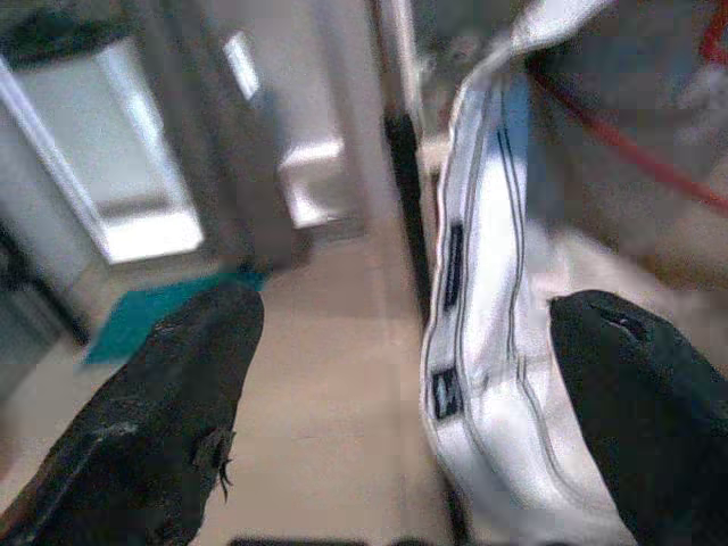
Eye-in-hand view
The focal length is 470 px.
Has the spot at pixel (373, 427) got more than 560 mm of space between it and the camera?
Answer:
yes
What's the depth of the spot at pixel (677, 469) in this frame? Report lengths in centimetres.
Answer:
6.4 cm
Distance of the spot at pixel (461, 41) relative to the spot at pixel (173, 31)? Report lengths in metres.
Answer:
0.583 m
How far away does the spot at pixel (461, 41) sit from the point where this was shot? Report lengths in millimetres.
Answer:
944 mm
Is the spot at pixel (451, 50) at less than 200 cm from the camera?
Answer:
yes
